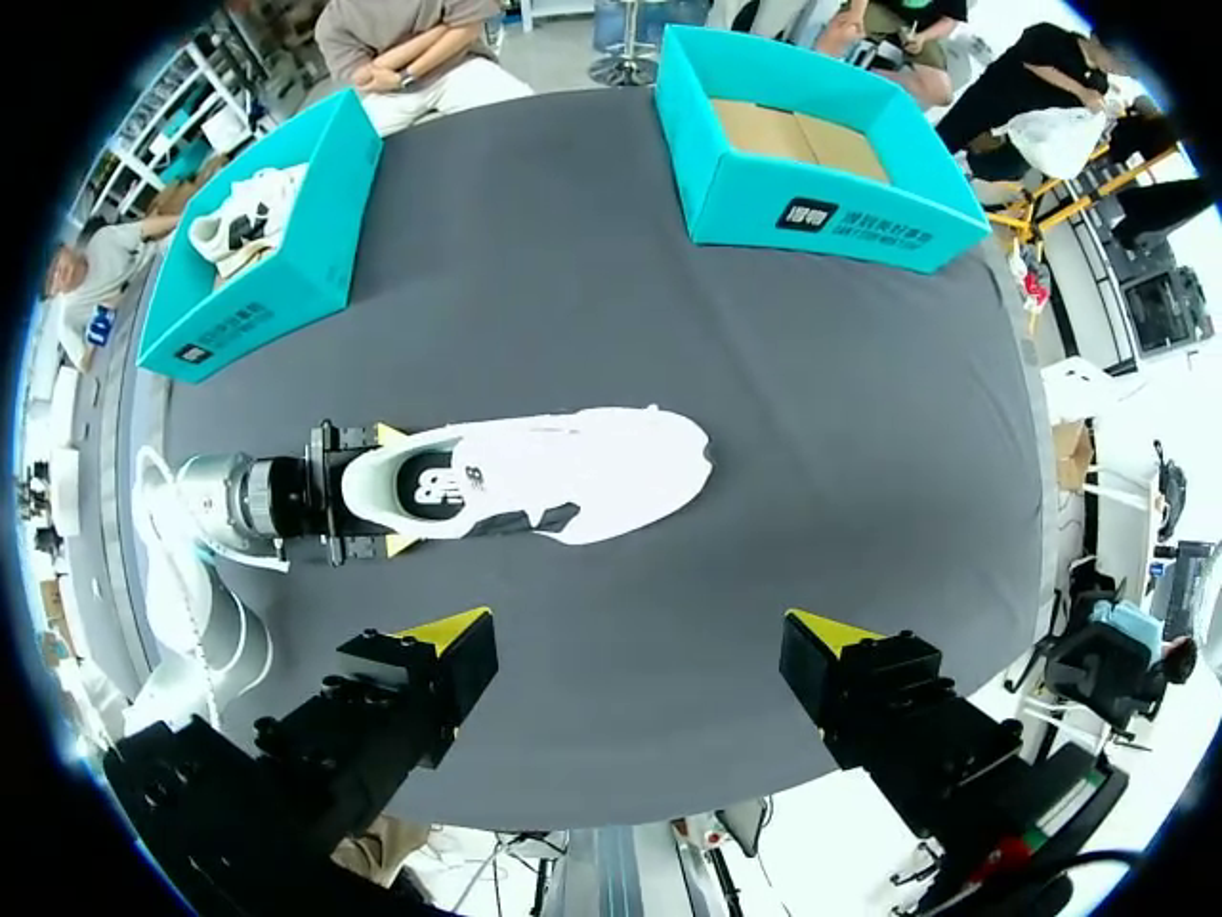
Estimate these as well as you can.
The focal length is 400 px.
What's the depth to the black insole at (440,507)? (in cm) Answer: 31.0 centimeters from the camera.
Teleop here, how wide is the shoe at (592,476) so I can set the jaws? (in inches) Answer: About 3.2 inches, judging by the image.
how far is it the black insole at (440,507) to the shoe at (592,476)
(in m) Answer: My estimate is 0.139 meters.
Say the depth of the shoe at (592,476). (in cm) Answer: Roughly 29.3 centimeters.
